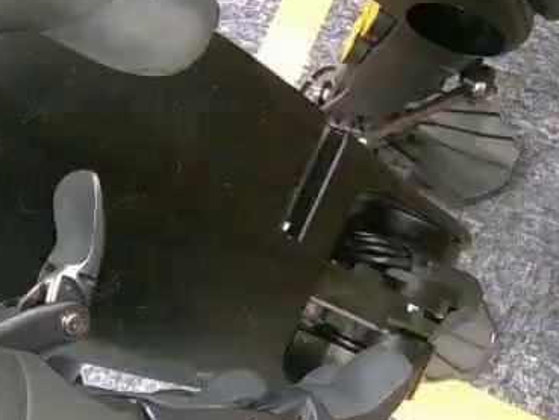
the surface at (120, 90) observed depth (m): 0.157
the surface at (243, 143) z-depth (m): 0.178
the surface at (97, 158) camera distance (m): 0.157
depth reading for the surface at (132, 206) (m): 0.163
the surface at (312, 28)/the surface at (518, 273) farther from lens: surface at (312, 28)
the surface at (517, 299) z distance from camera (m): 0.504
